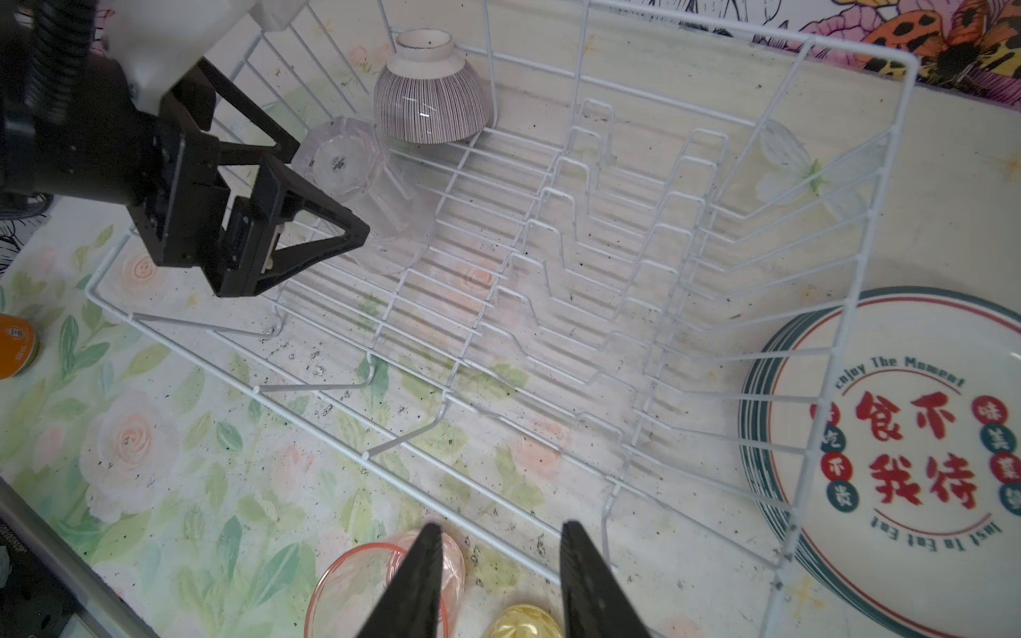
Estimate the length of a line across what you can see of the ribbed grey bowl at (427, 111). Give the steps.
Physical size ≈ 10.1 cm
Opposite edges: (374, 107), (485, 101)
Apparent size = sqrt((485 - 374)^2 + (107 - 101)^2) = 111 px
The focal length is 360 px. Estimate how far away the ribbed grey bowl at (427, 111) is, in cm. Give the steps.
Depth = focal length * physical size / apparent size = 360 * 10.1 / 111 = 32.8 cm
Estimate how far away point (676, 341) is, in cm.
29.7
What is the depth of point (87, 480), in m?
0.34
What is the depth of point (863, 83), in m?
0.33
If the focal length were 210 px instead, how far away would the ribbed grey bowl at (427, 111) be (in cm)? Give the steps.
Depth = focal length * physical size / apparent size = 210 * 10.1 / 111 = 19.1 cm
